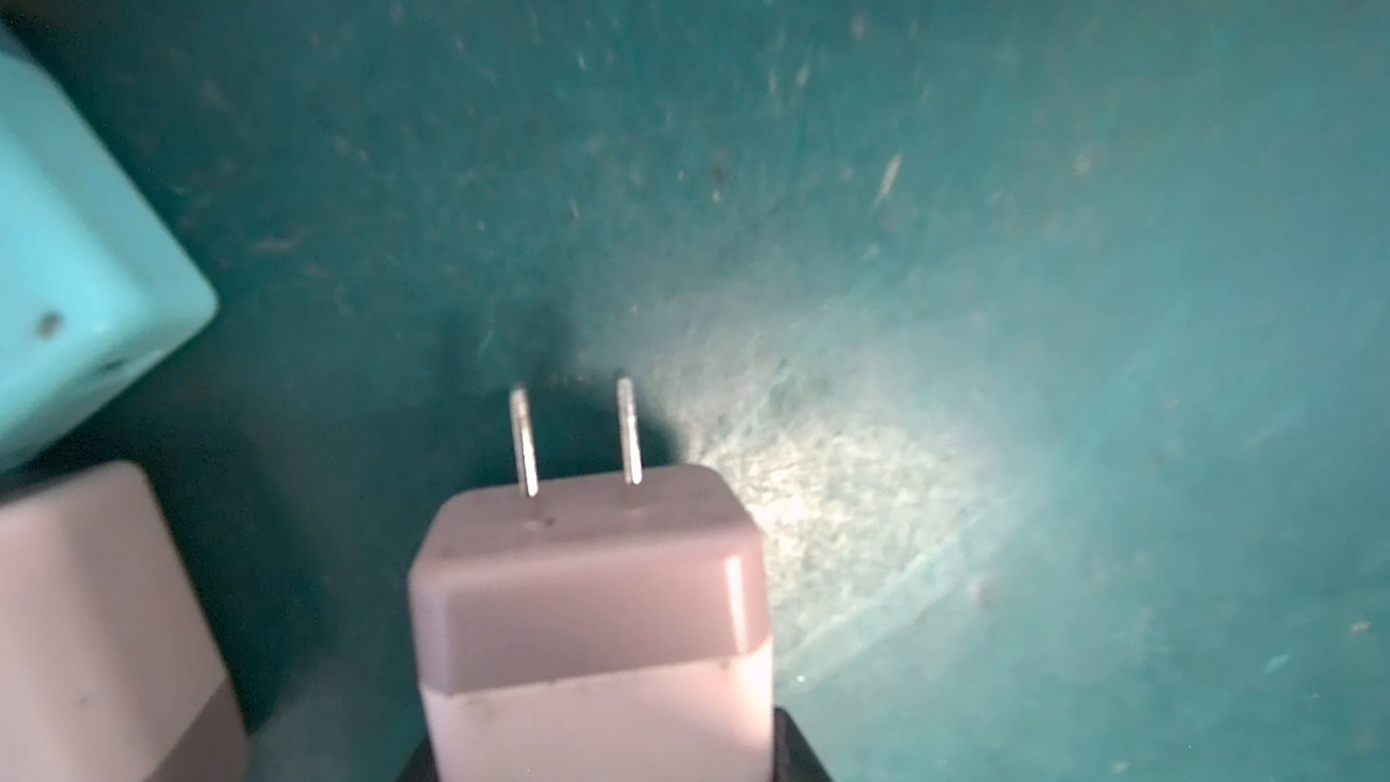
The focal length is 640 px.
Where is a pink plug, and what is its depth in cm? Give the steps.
Location: (590, 609)
Endpoints: (414, 633), (769, 627)
Apparent size = √((769 − 414)² + (633 − 627)²) = 355 px
Physical size ≈ 4.0 cm
Distance from the camera = focal length × physical size ÷ apparent size = 640 × 4.0 ÷ 355 = 7.2 cm
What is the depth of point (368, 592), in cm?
9.6
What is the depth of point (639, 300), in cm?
9.5
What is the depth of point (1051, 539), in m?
0.112
